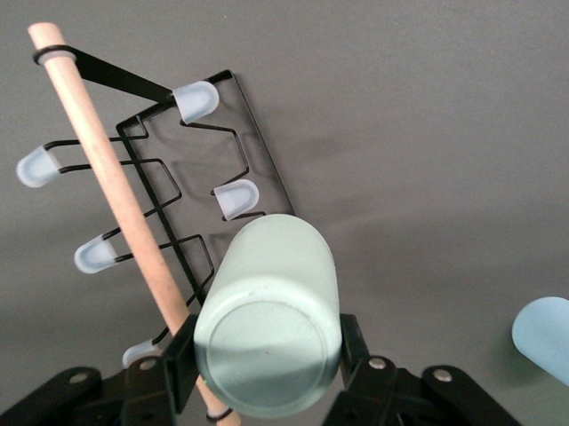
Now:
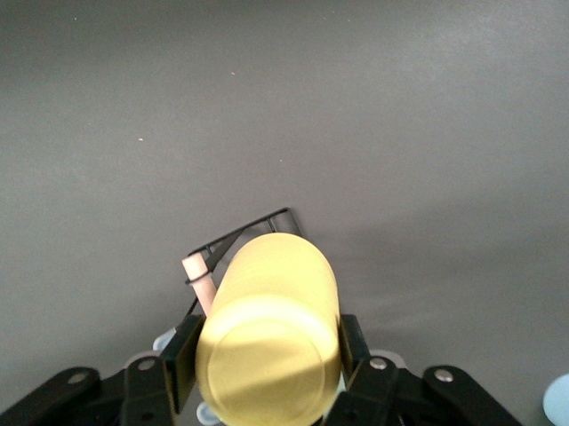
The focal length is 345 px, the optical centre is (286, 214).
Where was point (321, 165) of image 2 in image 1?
[272, 24]
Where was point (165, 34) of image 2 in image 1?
out of view
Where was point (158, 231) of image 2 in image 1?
hidden
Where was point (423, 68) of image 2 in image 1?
out of view
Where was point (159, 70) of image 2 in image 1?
out of view
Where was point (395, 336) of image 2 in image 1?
[348, 240]
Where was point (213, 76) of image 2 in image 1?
out of view
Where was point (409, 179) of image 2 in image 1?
[377, 48]
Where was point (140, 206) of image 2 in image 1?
hidden
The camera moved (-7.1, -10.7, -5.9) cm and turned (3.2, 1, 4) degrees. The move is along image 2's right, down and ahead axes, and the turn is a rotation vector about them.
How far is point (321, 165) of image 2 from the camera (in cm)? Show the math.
In image 1: (272, 24)
Lens distortion: small
Corrected for the turn = (272, 24) rotated by (-3.2, -1, -4) degrees = (254, 50)
Parallax in y = 50 - 165 = -115 px
Pixels from centre = 50 - 214 = -164 px
Depth = (focal length * move down - pixels from centre * move ahead) / parallax = (345 * (-10.7) - (-164) * (-5.9)) / (-115) = (-3691.5 - 967.6) / (-115) = -4659.1 / (-115) = 40.5 cm
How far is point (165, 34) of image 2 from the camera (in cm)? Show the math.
In image 1: out of view, so can't triangulate
Estimated depth ~ 38.2 cm
